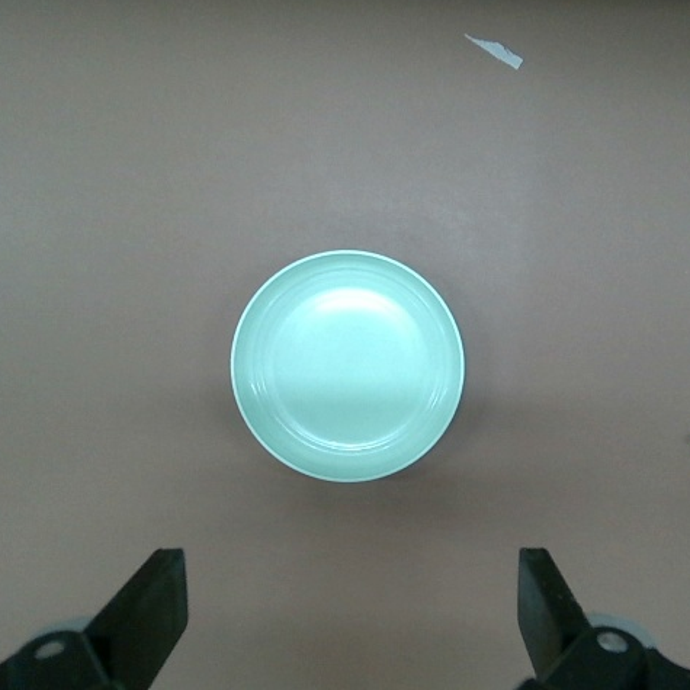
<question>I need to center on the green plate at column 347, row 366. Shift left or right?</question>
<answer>Left!</answer>
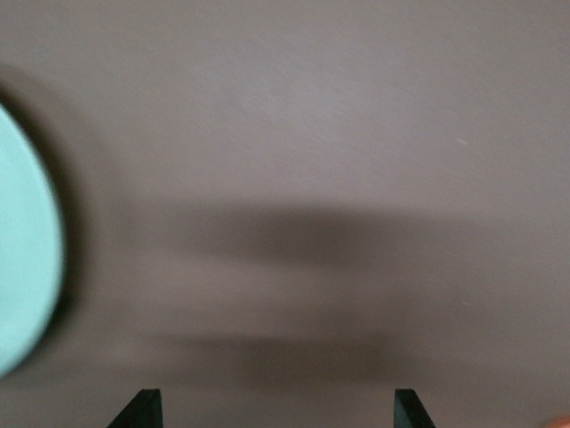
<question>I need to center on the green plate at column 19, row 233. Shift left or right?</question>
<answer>Left!</answer>
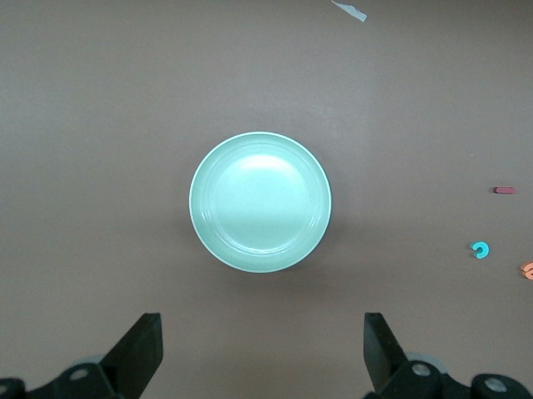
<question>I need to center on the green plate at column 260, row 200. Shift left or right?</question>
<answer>Left!</answer>
